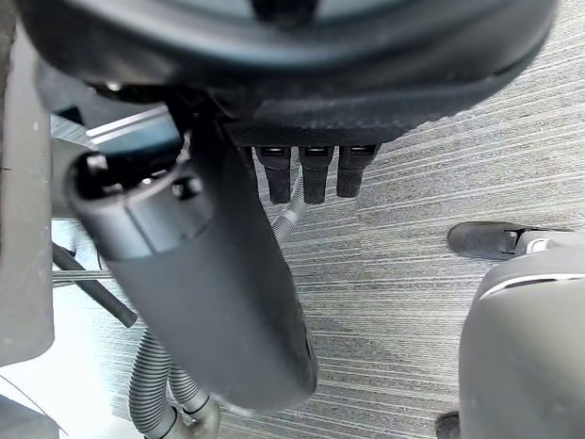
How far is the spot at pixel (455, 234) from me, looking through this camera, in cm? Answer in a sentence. In this image, the depth of the spot at pixel (455, 234) is roughly 55.1 centimetres.
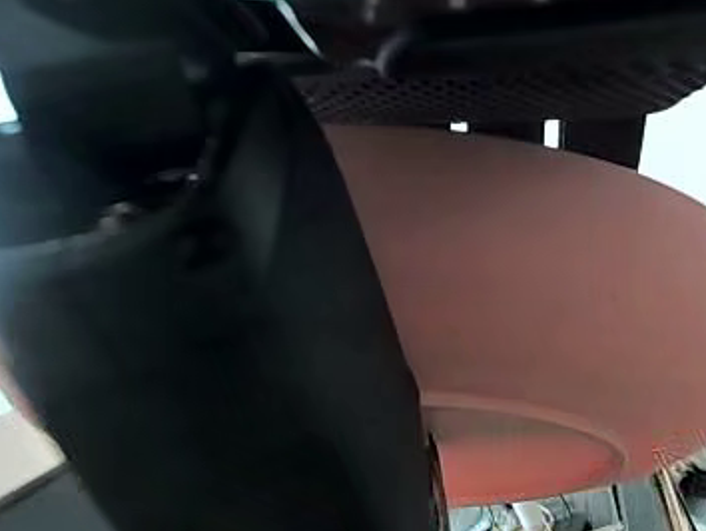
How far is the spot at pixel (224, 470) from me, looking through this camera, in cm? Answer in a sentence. In this image, the depth of the spot at pixel (224, 470) is roughly 6.0 centimetres.
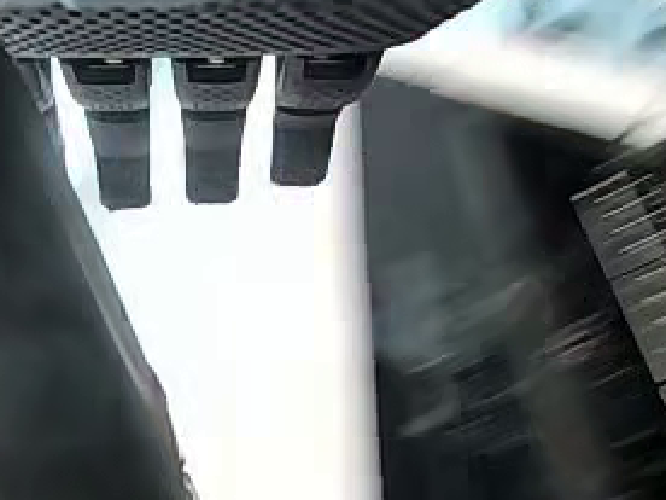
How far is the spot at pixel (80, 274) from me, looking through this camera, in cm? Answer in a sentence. In this image, the depth of the spot at pixel (80, 274) is roughly 6.0 centimetres.
